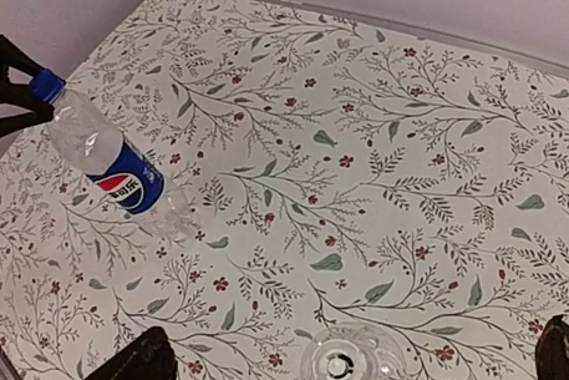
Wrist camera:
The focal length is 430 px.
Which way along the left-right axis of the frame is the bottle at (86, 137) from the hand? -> left
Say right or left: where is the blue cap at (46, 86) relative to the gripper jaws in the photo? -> left
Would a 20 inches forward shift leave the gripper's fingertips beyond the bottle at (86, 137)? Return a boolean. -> True
